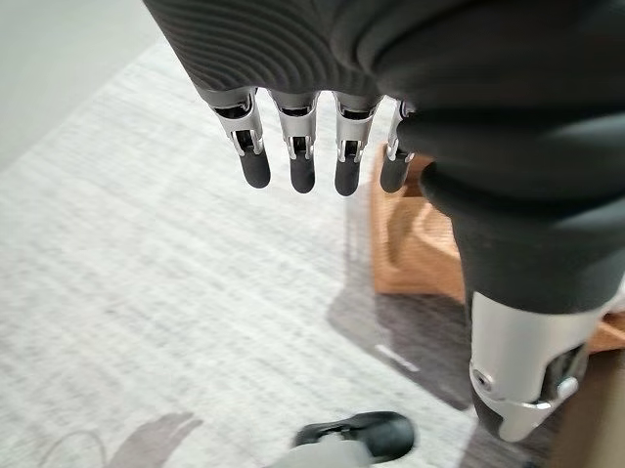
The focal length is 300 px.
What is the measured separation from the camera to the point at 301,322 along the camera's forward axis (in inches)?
21.84

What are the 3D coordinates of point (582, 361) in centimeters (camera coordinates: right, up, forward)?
(6.3, -3.0, 6.7)

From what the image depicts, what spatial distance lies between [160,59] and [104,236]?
58.3 centimetres

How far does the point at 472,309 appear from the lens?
0.069 metres

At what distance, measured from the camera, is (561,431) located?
360 millimetres

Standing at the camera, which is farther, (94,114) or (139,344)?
(94,114)

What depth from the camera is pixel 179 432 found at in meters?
0.483

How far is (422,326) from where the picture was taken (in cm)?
53.7

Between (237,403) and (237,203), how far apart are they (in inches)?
15.85

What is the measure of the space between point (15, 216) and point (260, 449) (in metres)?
0.747

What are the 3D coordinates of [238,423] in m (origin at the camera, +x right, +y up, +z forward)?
(-0.122, -0.314, 0.484)

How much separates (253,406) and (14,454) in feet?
1.332

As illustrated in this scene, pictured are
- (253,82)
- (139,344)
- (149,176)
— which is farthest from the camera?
(149,176)

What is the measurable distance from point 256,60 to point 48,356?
0.719m

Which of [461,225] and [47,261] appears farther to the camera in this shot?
[47,261]

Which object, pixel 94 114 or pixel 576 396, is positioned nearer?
pixel 576 396

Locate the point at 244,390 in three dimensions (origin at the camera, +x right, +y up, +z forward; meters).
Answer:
(-0.117, -0.270, 0.507)

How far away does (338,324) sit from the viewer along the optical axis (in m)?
0.549

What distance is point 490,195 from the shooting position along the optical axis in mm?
54

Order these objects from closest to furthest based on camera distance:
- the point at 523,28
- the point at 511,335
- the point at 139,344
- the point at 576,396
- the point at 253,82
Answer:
the point at 523,28, the point at 511,335, the point at 253,82, the point at 576,396, the point at 139,344

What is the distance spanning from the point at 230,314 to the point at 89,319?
0.890 ft

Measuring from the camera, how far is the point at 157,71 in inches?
35.55

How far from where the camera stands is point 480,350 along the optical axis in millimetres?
71
